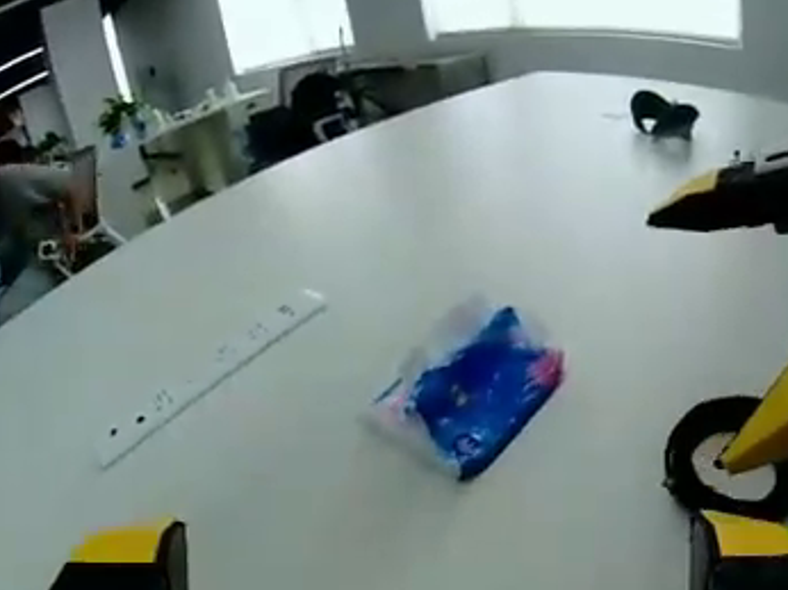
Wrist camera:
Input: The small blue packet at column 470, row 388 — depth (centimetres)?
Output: 35.6 centimetres
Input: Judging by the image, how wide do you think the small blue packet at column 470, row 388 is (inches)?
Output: 3.5 inches
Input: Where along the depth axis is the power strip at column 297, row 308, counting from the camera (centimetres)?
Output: 51.9 centimetres
